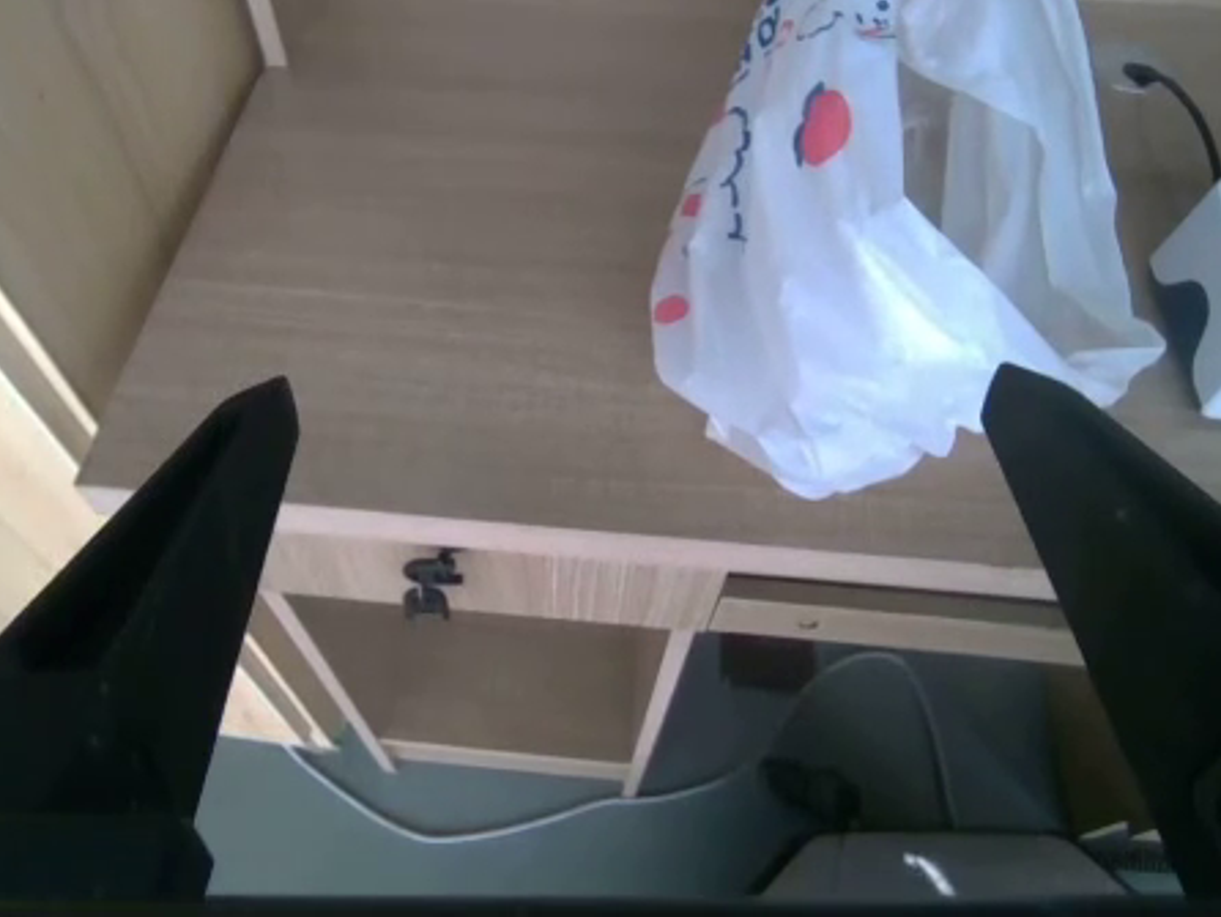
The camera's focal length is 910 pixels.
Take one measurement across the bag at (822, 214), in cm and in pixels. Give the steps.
True size ≈ 23.6 cm
Opposite edges: (660, 254), (1104, 145)
Size in the image = √((1104 − 660)² + (254 − 145)²) = 457 px
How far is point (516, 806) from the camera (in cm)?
104.0
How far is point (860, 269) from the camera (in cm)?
31.1
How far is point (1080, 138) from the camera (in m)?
0.458
